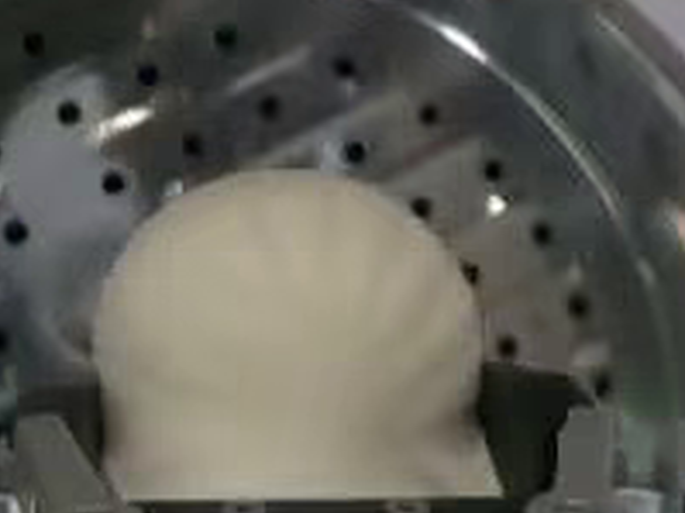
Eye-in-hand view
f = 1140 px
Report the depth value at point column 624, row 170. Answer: 11.7 in.
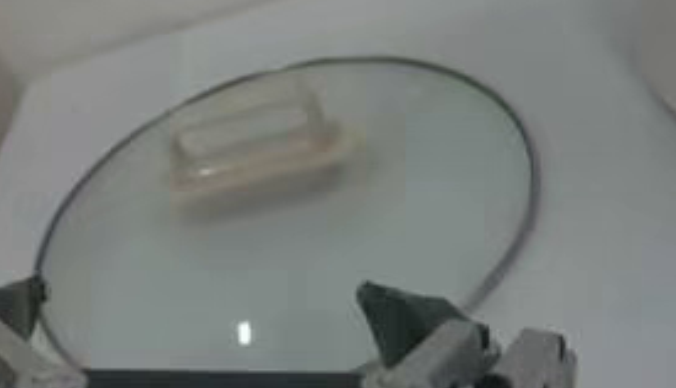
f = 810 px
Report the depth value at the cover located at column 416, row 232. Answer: 16.5 in.
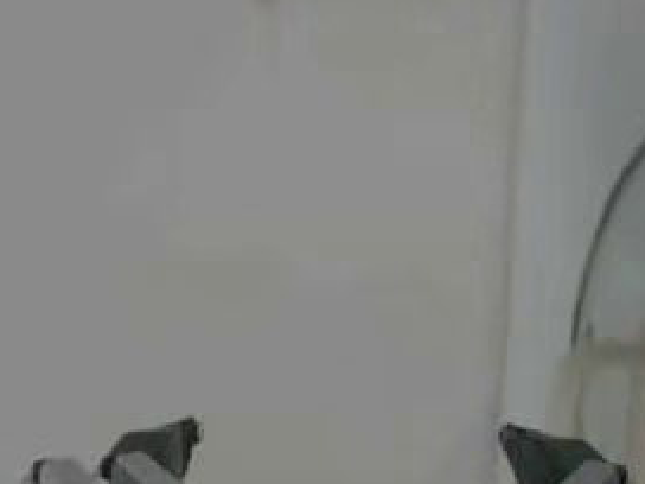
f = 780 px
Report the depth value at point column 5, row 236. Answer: 21.7 in.
